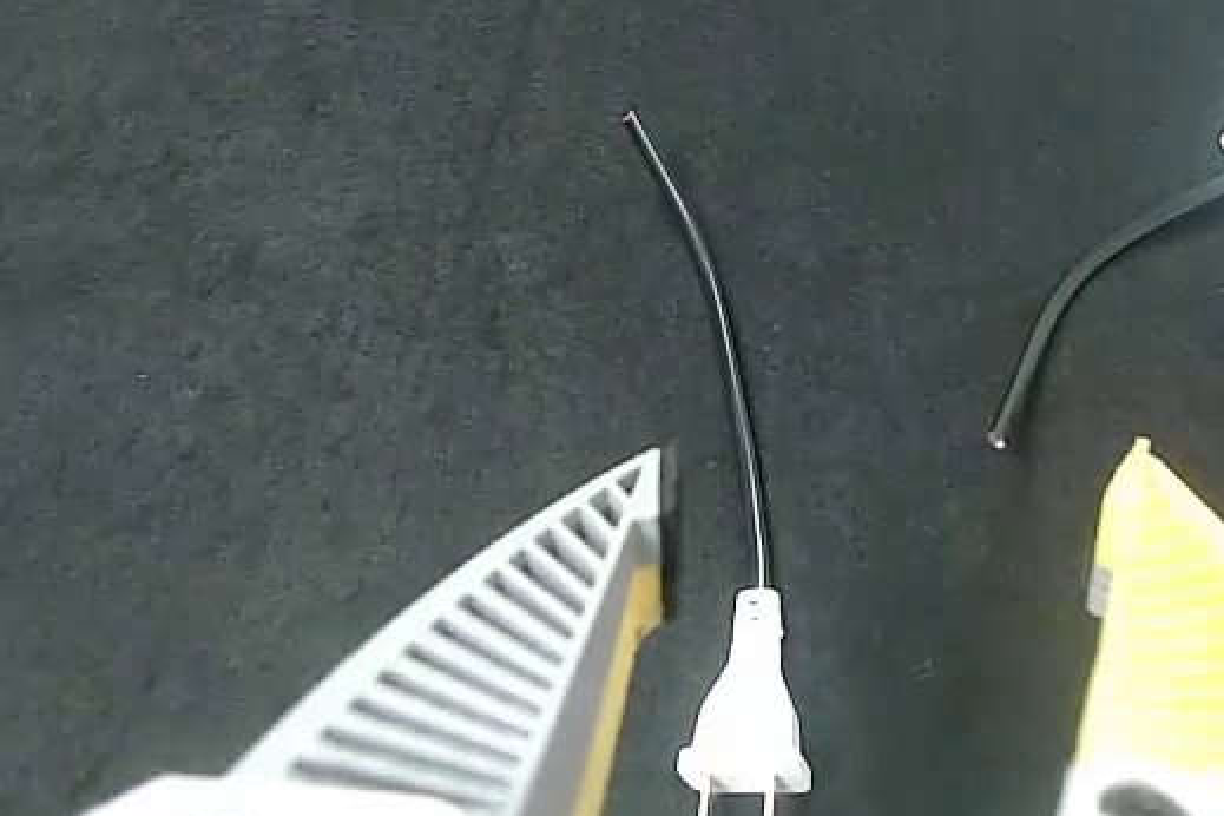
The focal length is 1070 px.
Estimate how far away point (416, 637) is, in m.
0.094
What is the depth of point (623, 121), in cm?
28.7
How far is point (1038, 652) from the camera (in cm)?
22.5
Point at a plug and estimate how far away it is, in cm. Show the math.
Location: (746, 734)
Edges: (691, 737), (798, 719)
Apparent size = sqrt((798 - 691)^2 + (737 - 719)^2) = 109 px
Real size ≈ 2.1 cm
Distance = focal length * real size / apparent size = 1070 * 2.1 / 109 = 20.6 cm
